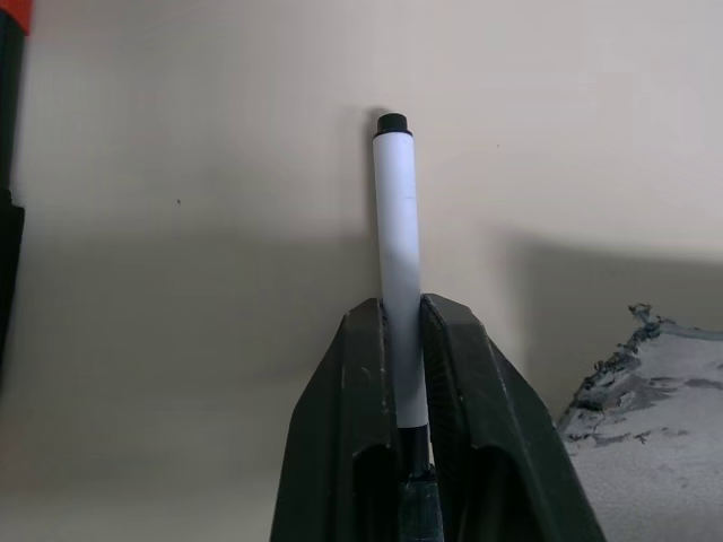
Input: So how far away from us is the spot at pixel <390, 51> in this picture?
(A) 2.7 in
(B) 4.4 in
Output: B
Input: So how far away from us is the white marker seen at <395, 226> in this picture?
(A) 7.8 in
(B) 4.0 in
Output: B
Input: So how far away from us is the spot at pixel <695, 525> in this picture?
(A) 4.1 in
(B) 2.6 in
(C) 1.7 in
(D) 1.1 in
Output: A
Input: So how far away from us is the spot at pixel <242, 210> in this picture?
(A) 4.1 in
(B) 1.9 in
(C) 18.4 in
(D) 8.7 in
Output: A
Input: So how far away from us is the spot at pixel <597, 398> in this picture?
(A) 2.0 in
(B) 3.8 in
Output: B
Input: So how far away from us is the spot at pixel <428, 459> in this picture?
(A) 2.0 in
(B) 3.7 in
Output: B
